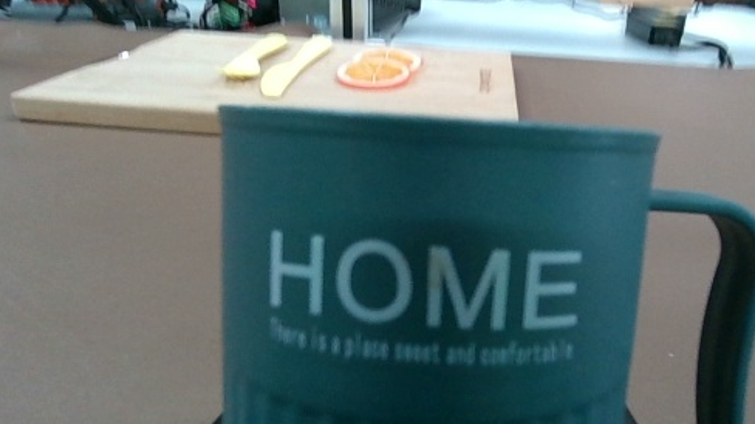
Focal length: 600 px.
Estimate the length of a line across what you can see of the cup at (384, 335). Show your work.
Physical size: about 6.3 cm
Edges: (225, 335), (632, 335)
Apparent size = 632 - 225 = 407 px
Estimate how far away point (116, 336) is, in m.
0.204
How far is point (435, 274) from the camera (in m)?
0.077
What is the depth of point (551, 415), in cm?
8.5
